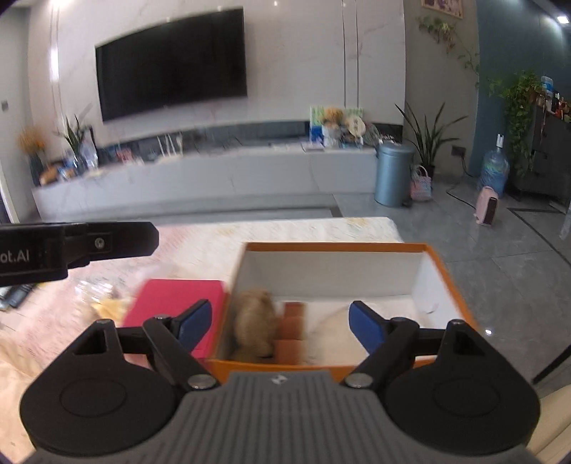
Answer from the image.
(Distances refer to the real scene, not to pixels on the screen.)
1. how far is it point x=208, y=363 to point x=462, y=44
95.3 inches
2. Can you tell if point x=208, y=363 is closer to the camera than point x=269, y=238? Write 1 for yes and 0 for no.
1
3. Say whether point x=376, y=275 is located less than 40 inches from the camera that shot this. Write 1 for yes and 0 for no.
1
4. Where along the depth axis is point x=295, y=308, counting from the camera?
13.3 inches
